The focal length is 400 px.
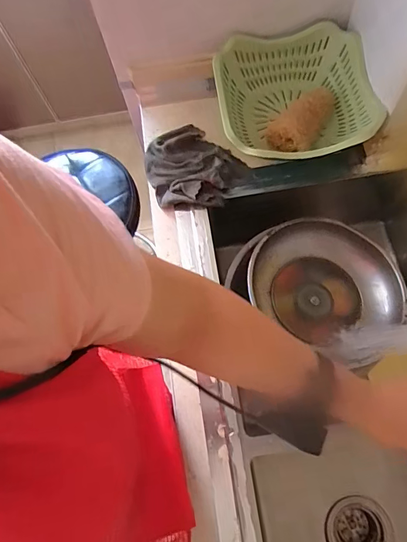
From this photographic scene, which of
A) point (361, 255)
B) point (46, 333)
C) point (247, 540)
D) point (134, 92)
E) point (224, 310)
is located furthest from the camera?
point (134, 92)

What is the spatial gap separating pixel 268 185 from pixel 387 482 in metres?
0.557

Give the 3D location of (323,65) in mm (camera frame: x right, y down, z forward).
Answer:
(218, -374, 733)

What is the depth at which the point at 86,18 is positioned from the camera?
4.328 feet

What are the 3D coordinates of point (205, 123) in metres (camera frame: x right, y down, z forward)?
(0.004, -0.274, 0.750)

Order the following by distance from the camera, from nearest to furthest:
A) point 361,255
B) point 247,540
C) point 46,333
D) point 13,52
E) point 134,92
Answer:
1. point 46,333
2. point 247,540
3. point 361,255
4. point 134,92
5. point 13,52

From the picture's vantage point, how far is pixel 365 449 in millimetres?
715

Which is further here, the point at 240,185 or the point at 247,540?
the point at 240,185

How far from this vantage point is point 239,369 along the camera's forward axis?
40.9 centimetres

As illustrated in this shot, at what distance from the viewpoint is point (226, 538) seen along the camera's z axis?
1.725 feet

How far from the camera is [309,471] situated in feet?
2.350

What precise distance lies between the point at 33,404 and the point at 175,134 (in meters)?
0.632

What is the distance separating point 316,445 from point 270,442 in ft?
0.537

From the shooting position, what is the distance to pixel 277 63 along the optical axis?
2.450 ft

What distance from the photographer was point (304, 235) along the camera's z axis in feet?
2.305

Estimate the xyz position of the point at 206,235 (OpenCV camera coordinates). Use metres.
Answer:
(0.004, -0.060, 0.680)

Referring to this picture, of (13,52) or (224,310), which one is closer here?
(224,310)

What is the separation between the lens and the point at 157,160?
28.85 inches

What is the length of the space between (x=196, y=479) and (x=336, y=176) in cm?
53.5

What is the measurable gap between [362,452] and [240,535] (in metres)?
0.299

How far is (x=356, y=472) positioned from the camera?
710 millimetres

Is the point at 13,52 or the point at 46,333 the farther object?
the point at 13,52

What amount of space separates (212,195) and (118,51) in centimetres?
41.9
